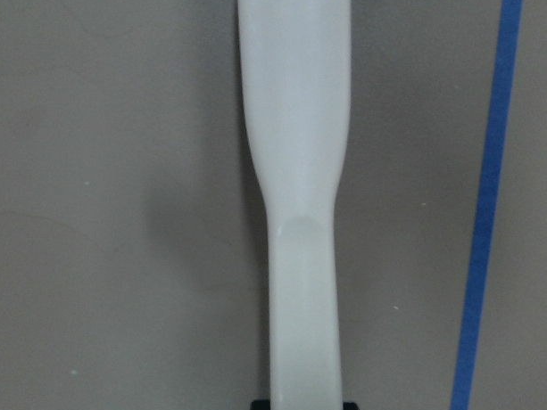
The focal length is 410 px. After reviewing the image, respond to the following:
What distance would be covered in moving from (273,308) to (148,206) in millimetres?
105

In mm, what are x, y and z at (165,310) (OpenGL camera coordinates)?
(-57, -56, -218)

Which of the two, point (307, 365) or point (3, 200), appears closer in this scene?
point (307, 365)

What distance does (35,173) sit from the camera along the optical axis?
0.686 ft

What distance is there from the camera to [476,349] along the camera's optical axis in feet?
0.726

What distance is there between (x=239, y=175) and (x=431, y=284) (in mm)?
115

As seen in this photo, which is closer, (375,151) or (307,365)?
(307,365)

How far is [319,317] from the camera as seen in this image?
0.132 meters

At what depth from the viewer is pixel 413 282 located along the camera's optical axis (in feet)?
0.711

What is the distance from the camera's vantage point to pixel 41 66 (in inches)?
7.97

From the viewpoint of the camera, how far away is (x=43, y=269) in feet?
0.707

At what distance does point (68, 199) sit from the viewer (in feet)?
0.692

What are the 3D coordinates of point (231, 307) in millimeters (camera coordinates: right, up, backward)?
(-22, -54, -218)

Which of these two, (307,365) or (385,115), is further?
(385,115)

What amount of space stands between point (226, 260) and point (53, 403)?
124 mm

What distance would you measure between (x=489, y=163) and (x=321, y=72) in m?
0.120

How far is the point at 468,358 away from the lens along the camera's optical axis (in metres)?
0.222

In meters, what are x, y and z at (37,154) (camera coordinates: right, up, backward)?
(-0.120, 0.026, -0.208)

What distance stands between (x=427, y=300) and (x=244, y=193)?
0.366 feet

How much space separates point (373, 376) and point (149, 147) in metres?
0.169

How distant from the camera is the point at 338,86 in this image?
139 mm
